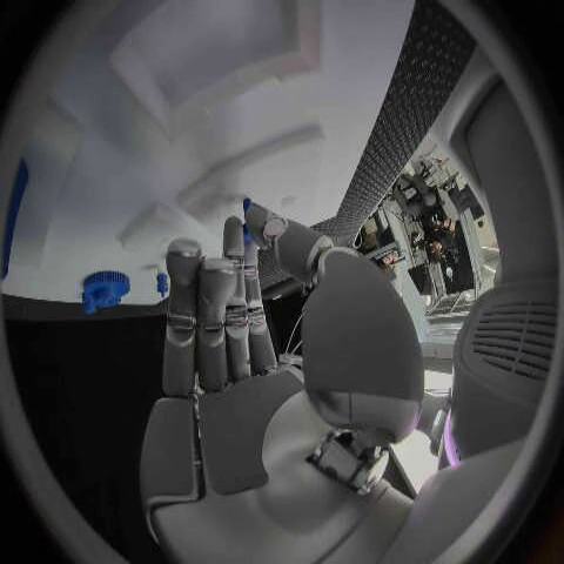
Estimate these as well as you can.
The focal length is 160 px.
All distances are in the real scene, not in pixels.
How long would a straight line from pixel [324, 159] to pixel [322, 150] be? -> Around 1.0 cm, point to point.
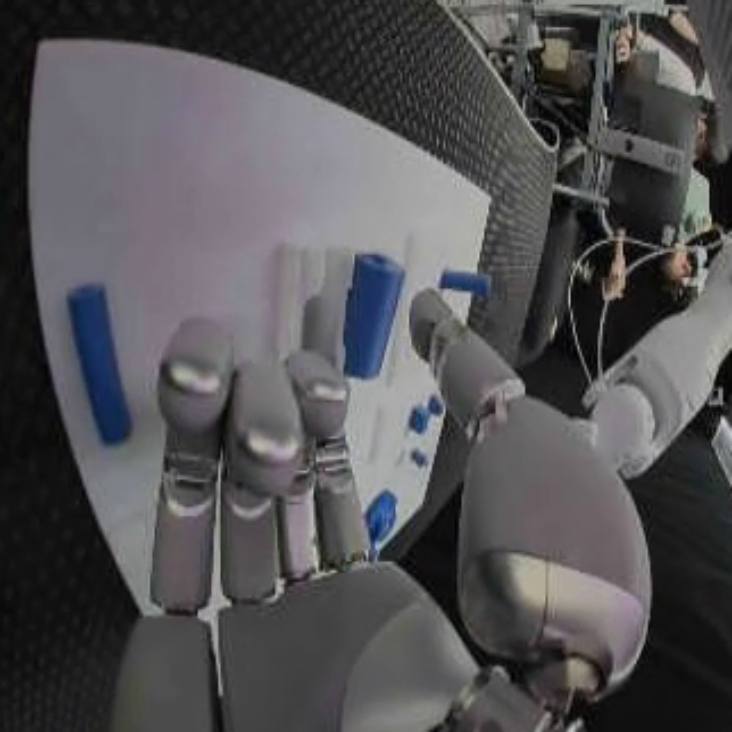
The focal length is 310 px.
How long would a straight line from pixel [285, 346] to the larger cylinder located at [371, 317] be? -> Around 5.2 cm, point to point.
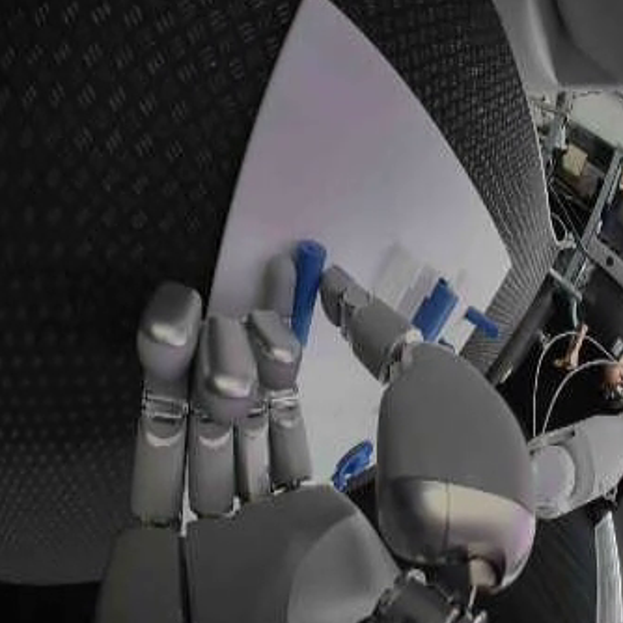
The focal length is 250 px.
How long would a straight line from the board located at [338, 138] to the small blue peg located at [306, 276] be? -> Around 5.7 cm, point to point.
